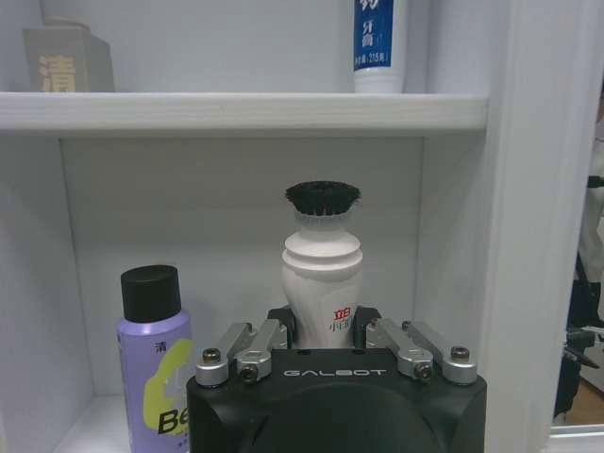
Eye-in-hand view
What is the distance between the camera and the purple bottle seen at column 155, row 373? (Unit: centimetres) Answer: 20.8
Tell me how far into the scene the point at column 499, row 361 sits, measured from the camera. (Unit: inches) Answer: 7.5
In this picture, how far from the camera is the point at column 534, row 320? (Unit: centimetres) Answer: 18.3
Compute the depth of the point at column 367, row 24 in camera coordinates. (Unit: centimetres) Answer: 21.9
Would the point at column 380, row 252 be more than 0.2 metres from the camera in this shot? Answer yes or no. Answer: yes
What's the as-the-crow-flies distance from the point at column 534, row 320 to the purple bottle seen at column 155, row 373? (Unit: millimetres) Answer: 203
